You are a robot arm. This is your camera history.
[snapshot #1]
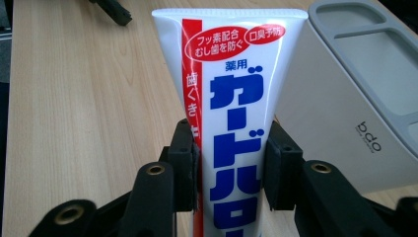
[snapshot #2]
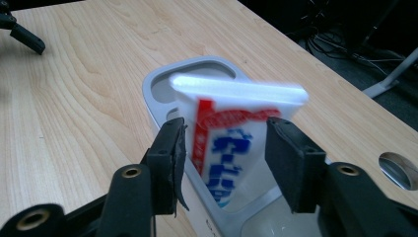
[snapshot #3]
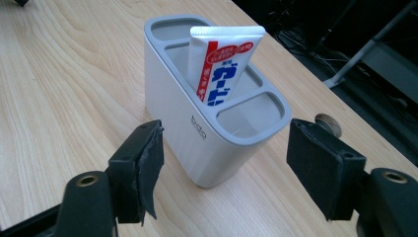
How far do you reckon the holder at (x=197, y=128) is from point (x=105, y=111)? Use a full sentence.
The distance from the holder at (x=197, y=128) to point (x=105, y=111) is 14.9cm.
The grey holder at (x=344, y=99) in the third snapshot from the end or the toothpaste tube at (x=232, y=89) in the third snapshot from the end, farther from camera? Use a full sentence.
Between the grey holder at (x=344, y=99) in the third snapshot from the end and the toothpaste tube at (x=232, y=89) in the third snapshot from the end, the object deeper in the scene is the grey holder.
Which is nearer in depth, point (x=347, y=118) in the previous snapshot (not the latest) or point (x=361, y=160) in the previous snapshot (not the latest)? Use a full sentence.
Out of point (x=347, y=118) in the previous snapshot (not the latest) and point (x=361, y=160) in the previous snapshot (not the latest), closest to the camera is point (x=361, y=160) in the previous snapshot (not the latest).
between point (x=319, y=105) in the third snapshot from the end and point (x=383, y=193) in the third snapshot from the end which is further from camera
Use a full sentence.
Of point (x=319, y=105) in the third snapshot from the end and point (x=383, y=193) in the third snapshot from the end, the more remote from the camera is point (x=383, y=193) in the third snapshot from the end.
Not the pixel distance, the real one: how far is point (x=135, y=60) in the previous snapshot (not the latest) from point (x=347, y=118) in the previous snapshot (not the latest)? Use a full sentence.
Measured in 3D, the distance from point (x=135, y=60) in the previous snapshot (not the latest) to point (x=347, y=118) in the previous snapshot (not the latest) is 32.8cm.
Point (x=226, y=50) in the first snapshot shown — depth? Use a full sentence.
Measured from the camera, point (x=226, y=50) in the first snapshot shown is 7.0cm away.
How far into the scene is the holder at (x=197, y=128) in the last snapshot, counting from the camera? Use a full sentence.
In camera coordinates, the holder at (x=197, y=128) in the last snapshot has a depth of 17.4cm.
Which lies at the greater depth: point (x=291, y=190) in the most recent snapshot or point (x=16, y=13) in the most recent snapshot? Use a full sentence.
Between point (x=16, y=13) in the most recent snapshot and point (x=291, y=190) in the most recent snapshot, the one that lies farther from the camera is point (x=16, y=13) in the most recent snapshot.
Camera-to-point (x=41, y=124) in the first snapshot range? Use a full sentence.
From the lens, point (x=41, y=124) in the first snapshot is about 21.9cm away.
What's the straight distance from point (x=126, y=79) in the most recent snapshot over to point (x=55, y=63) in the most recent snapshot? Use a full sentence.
The estimated distance from point (x=55, y=63) in the most recent snapshot to point (x=126, y=79) in the most recent snapshot is 9.3cm.
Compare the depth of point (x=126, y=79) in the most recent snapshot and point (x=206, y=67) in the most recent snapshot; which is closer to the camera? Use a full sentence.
Comparing how far point (x=126, y=79) in the most recent snapshot and point (x=206, y=67) in the most recent snapshot are from the camera, the nearer is point (x=206, y=67) in the most recent snapshot.
